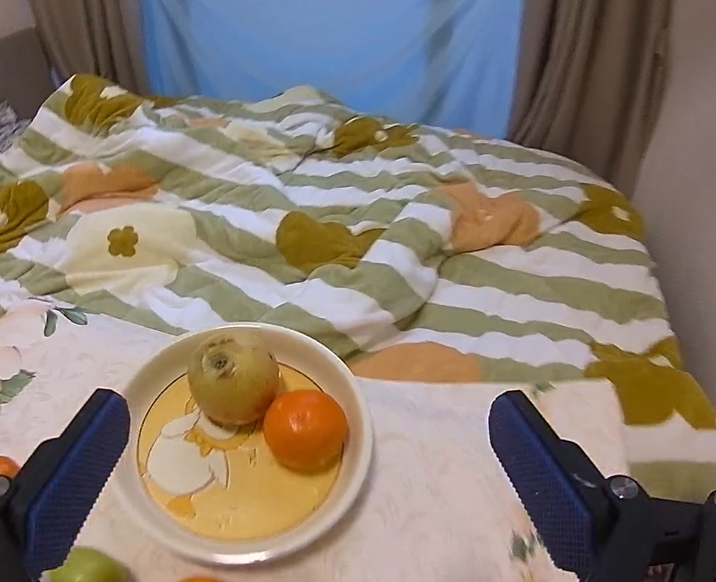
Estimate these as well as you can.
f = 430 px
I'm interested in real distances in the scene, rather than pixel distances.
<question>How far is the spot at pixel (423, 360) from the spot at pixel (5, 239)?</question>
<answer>Somewhere around 0.946 m.</answer>
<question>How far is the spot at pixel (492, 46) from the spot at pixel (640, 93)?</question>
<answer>Somewhere around 0.510 m.</answer>
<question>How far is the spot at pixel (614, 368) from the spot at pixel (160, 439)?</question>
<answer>Somewhere around 0.563 m.</answer>
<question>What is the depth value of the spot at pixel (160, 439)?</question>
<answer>Close to 0.301 m.</answer>
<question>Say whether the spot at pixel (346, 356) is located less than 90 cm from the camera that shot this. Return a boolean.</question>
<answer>True</answer>
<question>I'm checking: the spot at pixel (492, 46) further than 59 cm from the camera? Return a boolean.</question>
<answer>True</answer>
